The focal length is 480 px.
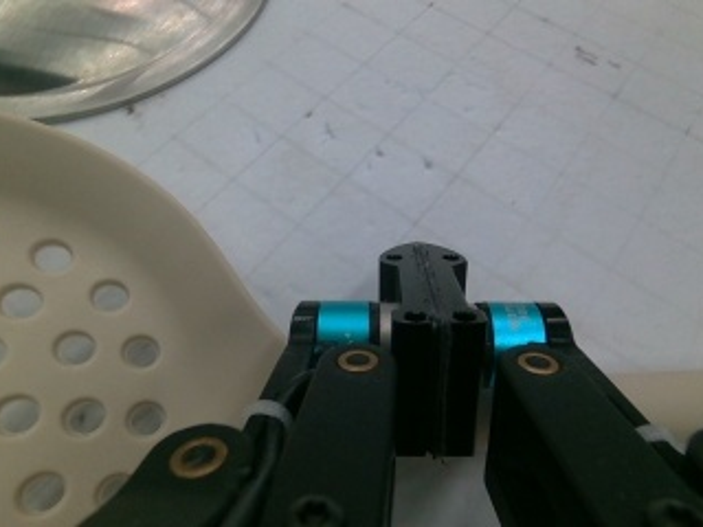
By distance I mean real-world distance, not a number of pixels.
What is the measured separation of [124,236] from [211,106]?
6.7cm

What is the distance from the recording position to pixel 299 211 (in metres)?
0.126

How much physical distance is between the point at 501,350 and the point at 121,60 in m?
0.142

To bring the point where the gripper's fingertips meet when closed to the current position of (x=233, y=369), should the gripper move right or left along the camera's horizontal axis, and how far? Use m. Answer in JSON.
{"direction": "left", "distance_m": 0.036}

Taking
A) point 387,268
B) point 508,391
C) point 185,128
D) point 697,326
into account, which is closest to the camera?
point 508,391

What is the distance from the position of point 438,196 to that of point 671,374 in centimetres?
6.9

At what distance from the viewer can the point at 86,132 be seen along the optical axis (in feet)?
0.457

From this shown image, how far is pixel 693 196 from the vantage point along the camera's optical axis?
0.129 metres

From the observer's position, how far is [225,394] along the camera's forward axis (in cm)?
8.8

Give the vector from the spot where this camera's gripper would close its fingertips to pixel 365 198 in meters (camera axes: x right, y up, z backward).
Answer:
(-0.011, 0.025, -0.015)

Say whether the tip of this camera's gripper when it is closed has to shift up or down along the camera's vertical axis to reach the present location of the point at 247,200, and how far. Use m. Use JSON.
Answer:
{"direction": "up", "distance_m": 0.024}

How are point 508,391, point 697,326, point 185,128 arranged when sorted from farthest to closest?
point 185,128
point 697,326
point 508,391

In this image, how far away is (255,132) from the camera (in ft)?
0.455

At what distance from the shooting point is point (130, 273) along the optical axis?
0.300 ft

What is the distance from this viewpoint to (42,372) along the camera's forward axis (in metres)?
0.084

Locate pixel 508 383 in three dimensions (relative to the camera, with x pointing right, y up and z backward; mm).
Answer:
(21, -16, -64)

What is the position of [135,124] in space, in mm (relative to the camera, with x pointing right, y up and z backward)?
(-62, 40, -140)

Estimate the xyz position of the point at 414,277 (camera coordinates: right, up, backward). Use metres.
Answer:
(0.011, -0.003, -0.084)

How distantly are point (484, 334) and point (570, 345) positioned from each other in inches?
0.61

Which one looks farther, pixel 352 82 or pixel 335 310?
pixel 352 82

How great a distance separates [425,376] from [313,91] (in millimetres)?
105

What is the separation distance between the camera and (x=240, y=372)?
0.088 m

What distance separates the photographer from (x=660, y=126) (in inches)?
5.53

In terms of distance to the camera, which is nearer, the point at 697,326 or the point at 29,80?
the point at 697,326

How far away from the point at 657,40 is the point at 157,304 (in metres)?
0.179

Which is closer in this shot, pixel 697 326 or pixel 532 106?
pixel 697 326

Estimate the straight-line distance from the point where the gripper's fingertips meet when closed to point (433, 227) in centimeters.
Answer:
2.1
